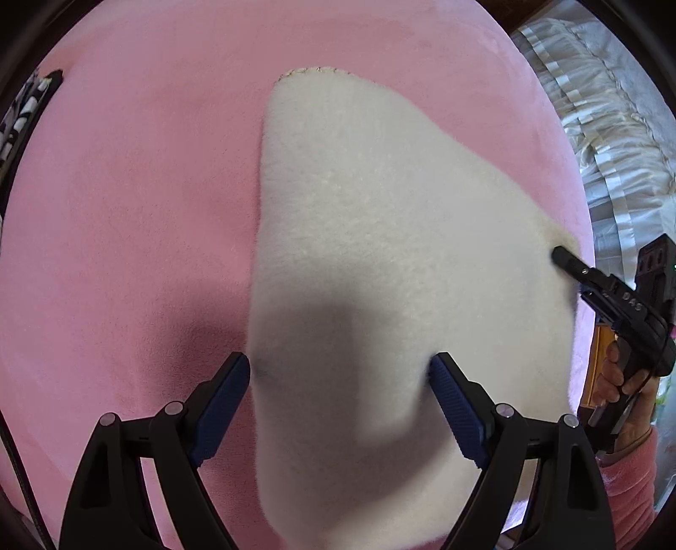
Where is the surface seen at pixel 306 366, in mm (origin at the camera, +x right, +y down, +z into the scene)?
(-15, 38, 124)

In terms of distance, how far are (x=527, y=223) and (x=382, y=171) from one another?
136mm

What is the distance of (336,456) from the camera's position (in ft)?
0.388

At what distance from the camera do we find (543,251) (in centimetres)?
16.9

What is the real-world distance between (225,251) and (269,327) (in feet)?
0.180

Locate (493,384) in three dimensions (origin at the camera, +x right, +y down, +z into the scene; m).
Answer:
(0.108, 0.066, 0.148)

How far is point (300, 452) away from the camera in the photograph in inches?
4.71

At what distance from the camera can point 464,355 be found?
0.140m

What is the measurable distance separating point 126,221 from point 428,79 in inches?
12.41

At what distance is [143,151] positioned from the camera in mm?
129

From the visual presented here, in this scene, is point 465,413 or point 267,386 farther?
point 267,386

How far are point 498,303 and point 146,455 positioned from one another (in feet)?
0.667

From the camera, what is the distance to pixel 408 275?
0.131 meters

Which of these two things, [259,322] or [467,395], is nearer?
[467,395]

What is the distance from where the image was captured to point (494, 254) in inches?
6.13

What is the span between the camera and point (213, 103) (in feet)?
0.470

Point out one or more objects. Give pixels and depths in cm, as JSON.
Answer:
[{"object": "pink blanket", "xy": [127, 212], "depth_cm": 12.8}, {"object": "white fleece garment", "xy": [380, 212], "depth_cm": 13.2}]
